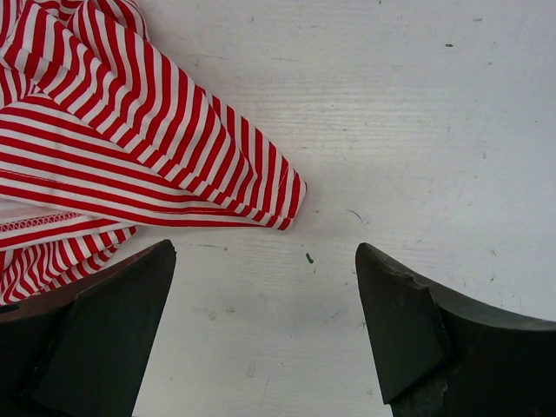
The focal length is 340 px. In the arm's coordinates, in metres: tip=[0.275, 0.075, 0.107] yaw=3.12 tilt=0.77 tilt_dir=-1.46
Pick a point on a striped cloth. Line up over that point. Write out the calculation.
Striped cloth: at (116, 145)
Where the gripper would land: (284, 222)
Gap right in the picture ≈ -0.102 m
Gap up in the picture ≈ 0.049 m
Picture right, in the arm's axes = (cos(yaw), sin(yaw)) = (cos(3.12), sin(3.12)) = (-1.000, 0.022)
Picture up, in the arm's axes = (-sin(yaw), cos(yaw)) = (-0.022, -1.000)
Move = gap right × picture right + gap up × picture up = -0.102 × (-1.000, 0.022) + 0.049 × (-0.022, -1.000) = (0.101, -0.051) m
Goal = tip + move = (0.275, 0.075) + (0.101, -0.051) = (0.376, 0.024) m
Distance to move = √(0.101² + (-0.051)²) = 0.113 m
Lined up before the move (within 0.02 m)? 0.113 ≥ 0.02, so no
